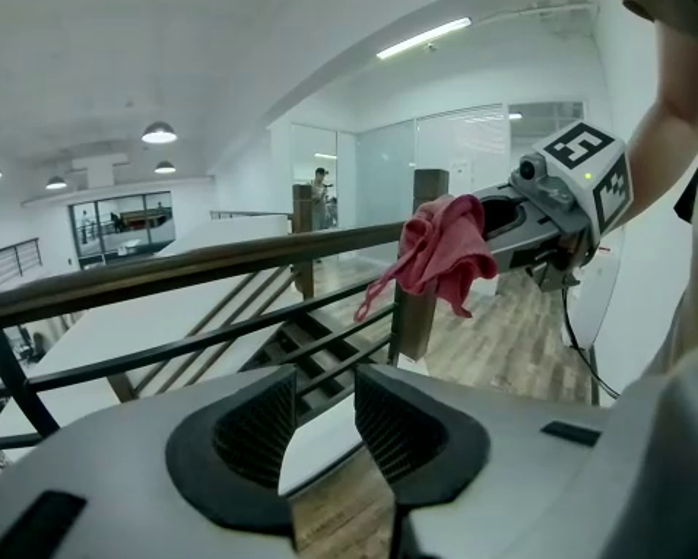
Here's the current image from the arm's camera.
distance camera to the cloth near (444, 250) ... 0.16 m
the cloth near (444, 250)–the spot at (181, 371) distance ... 2.49 m
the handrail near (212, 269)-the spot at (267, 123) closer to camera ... the handrail near (212, 269)
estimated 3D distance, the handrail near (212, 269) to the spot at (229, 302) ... 1.74 m
